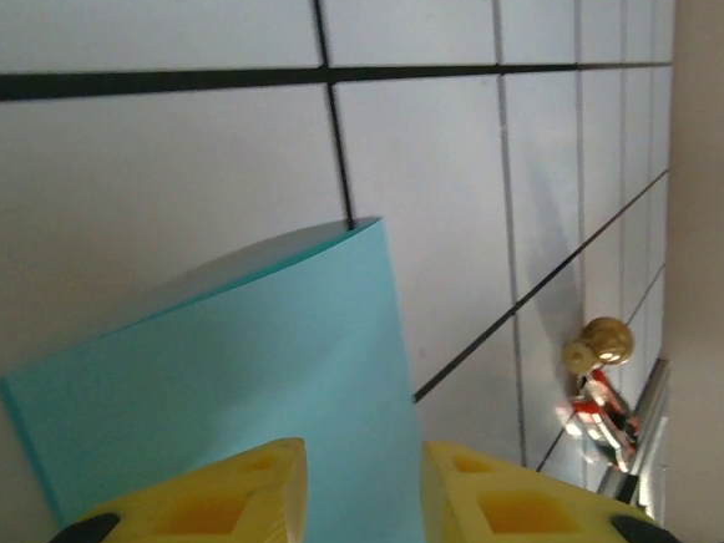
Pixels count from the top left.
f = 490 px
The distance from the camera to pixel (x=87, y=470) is 8.2 cm.
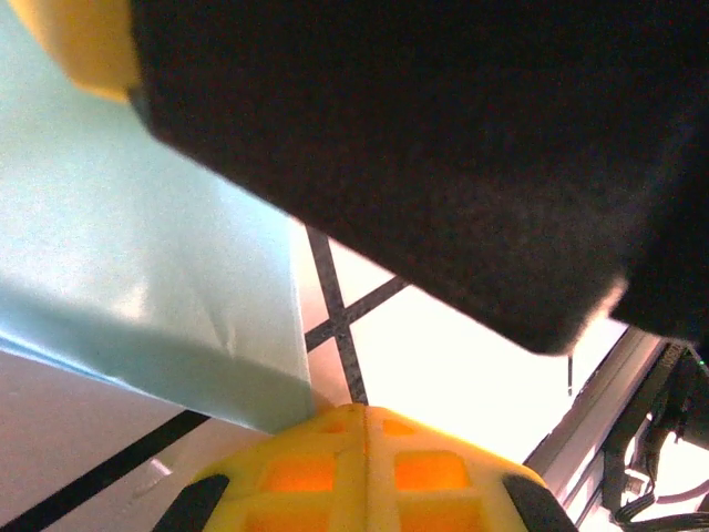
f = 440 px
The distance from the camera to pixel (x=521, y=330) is 3.1 cm.
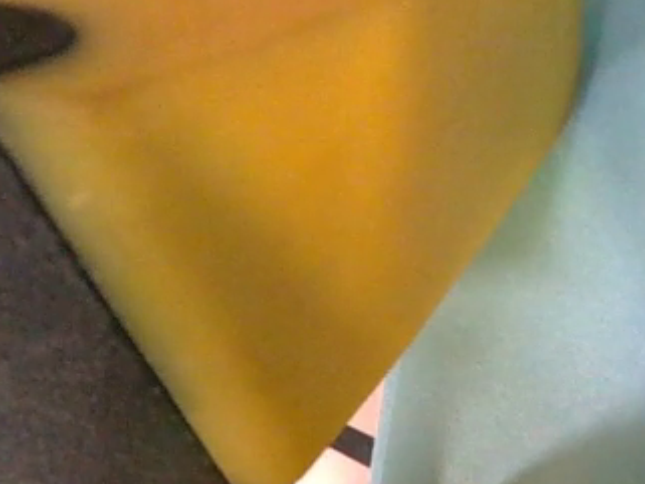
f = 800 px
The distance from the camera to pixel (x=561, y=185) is 6.4 cm.
